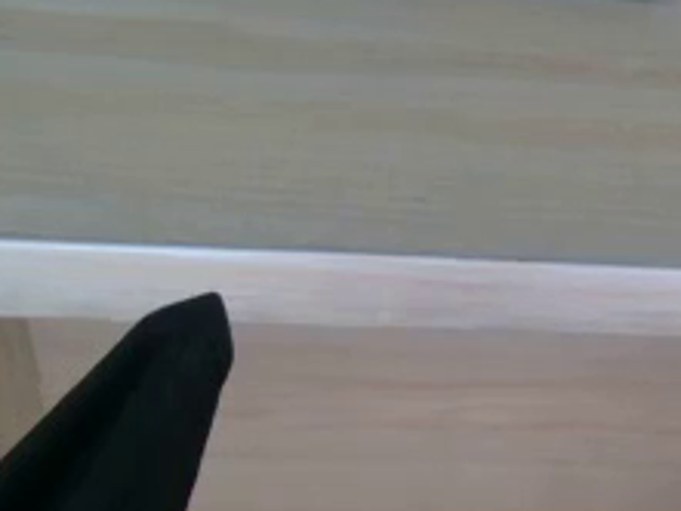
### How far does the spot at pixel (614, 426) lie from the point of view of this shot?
About 80.5 centimeters.

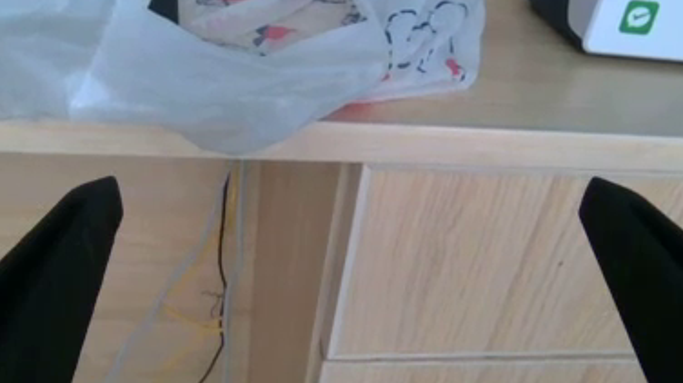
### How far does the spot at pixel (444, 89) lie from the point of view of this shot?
About 27.2 centimeters.

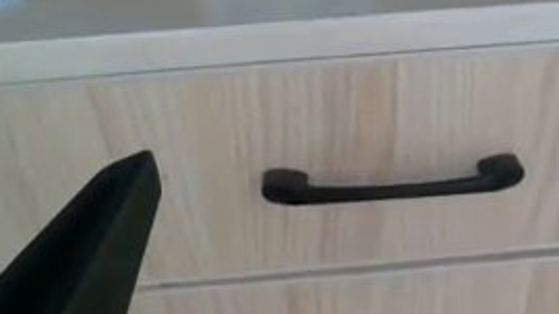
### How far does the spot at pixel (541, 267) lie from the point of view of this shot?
About 40.9 centimeters.

